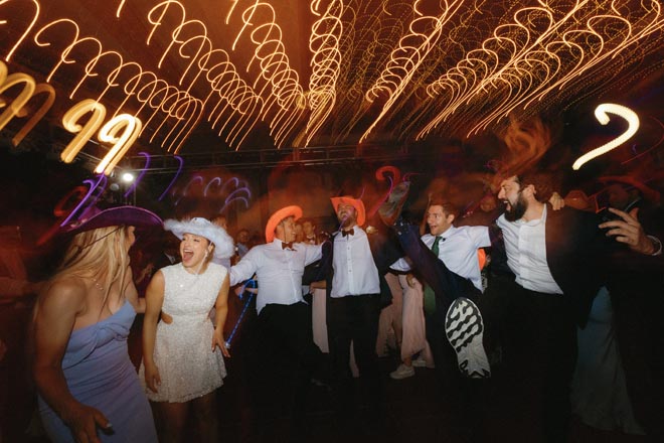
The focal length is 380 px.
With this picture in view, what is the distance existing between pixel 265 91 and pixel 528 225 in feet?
31.0

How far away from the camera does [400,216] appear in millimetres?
3521

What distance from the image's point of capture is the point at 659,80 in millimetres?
7945

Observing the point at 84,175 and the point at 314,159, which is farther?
the point at 314,159

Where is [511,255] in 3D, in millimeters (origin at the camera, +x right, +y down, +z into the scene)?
(1452, 273, 3111)

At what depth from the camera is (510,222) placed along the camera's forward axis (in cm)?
307

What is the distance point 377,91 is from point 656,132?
21.8 feet

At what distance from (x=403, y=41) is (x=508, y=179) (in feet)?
20.4

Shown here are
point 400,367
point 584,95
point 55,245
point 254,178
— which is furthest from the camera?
point 254,178

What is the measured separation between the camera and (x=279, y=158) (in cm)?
1312

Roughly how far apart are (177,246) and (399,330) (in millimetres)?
3429

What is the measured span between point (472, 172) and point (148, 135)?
11.2 m

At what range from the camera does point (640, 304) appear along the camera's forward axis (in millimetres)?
3775

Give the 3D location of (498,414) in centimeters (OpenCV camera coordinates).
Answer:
(146, 169, 338)

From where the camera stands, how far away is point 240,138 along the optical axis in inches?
608

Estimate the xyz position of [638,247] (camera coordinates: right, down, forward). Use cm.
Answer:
(193, 16, 243)

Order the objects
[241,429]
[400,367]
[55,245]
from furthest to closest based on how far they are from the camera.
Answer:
[400,367] > [241,429] > [55,245]

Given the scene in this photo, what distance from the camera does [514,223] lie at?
3049 mm

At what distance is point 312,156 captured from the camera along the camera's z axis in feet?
42.1

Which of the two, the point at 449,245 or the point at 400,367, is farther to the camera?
the point at 400,367

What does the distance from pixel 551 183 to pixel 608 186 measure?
87.3 inches

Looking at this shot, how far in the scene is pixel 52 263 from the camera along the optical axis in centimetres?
195

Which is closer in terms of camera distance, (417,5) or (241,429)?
(241,429)
